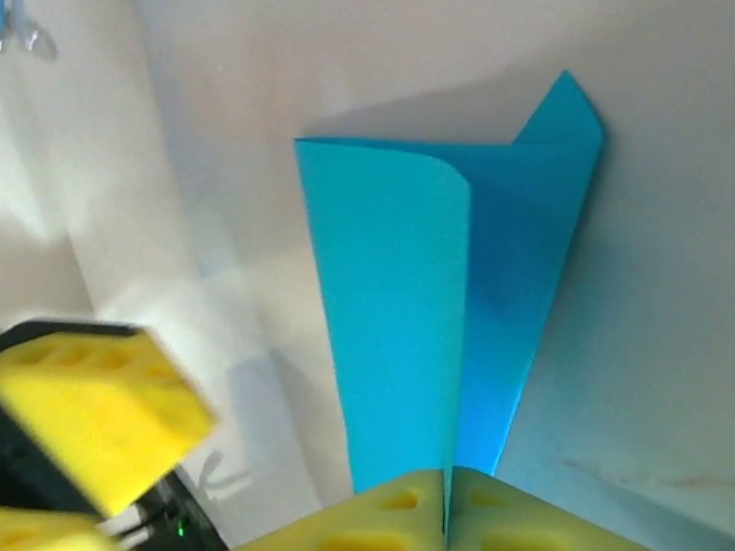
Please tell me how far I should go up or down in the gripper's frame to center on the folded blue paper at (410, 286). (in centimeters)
up by 2.2 centimeters
